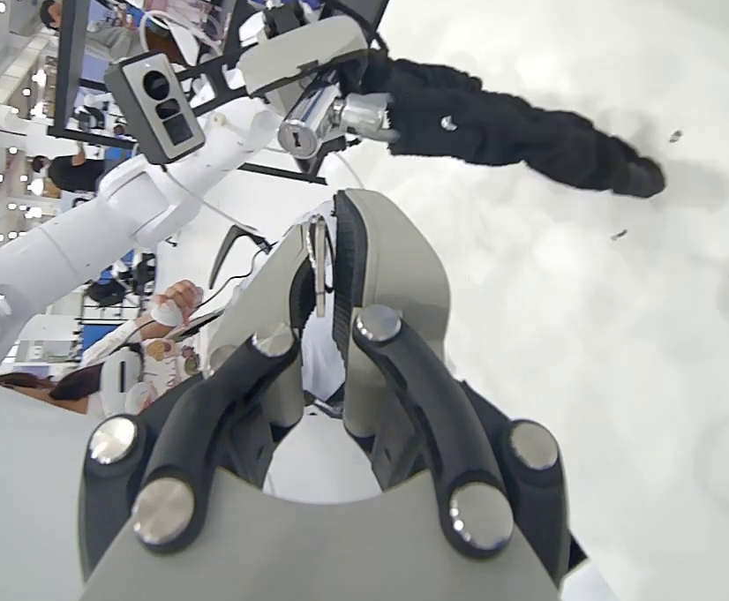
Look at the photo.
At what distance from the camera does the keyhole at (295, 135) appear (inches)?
approx. 6.7in
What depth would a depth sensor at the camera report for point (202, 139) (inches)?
approx. 10.3in
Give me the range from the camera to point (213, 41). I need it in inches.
approx. 38.7in
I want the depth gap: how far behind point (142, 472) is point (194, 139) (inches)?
approx. 7.4in
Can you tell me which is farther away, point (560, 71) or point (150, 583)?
point (560, 71)
